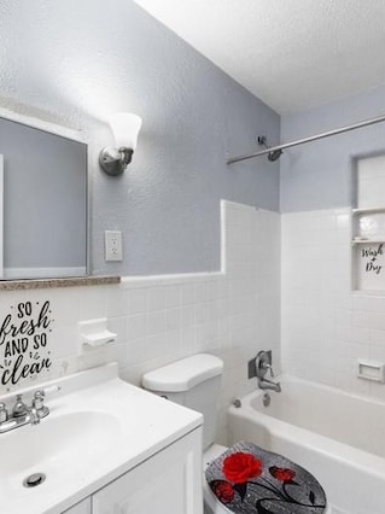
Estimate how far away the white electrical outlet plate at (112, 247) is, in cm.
126.5
